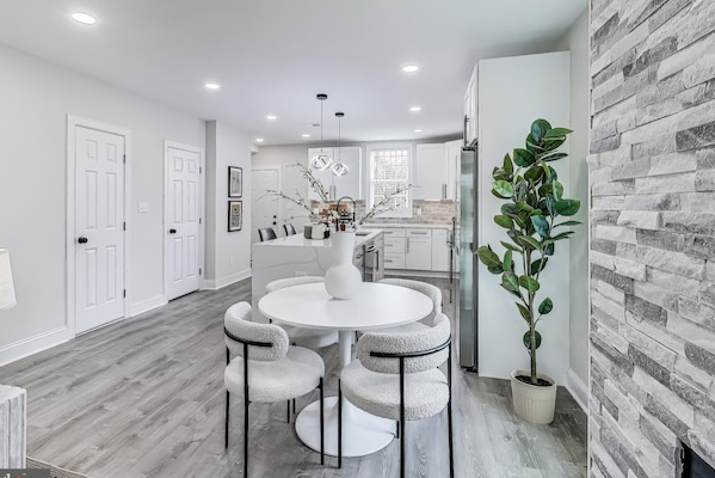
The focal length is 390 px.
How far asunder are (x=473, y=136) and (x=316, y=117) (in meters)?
3.04

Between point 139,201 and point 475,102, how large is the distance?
388cm

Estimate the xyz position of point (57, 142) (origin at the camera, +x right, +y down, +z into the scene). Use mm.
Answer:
(-2774, -889, 3597)

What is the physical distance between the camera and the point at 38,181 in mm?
3438

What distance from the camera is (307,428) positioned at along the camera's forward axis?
222 centimetres

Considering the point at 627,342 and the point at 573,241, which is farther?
the point at 573,241

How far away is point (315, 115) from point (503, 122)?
10.6 feet

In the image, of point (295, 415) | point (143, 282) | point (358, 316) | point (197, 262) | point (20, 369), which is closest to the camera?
point (358, 316)

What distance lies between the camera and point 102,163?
13.4ft

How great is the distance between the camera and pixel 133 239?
4.55 metres

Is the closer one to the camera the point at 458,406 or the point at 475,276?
the point at 458,406

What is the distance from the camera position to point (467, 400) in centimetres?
266

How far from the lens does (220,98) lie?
4636 millimetres

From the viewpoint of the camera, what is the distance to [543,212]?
7.72 feet

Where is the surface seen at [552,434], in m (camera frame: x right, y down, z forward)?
(1.11, 1.11, 2.27)

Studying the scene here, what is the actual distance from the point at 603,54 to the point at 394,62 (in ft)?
8.74

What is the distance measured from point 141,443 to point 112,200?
3015mm

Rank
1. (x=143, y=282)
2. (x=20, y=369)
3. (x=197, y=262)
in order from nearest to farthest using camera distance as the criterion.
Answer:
(x=20, y=369) < (x=143, y=282) < (x=197, y=262)

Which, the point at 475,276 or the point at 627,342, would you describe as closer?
the point at 627,342

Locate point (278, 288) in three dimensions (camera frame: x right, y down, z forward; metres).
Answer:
(-0.55, 0.34, 2.73)

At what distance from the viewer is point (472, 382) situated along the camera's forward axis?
9.63 feet

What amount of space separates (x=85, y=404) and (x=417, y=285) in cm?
232

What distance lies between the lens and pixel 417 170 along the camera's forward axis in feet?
24.1
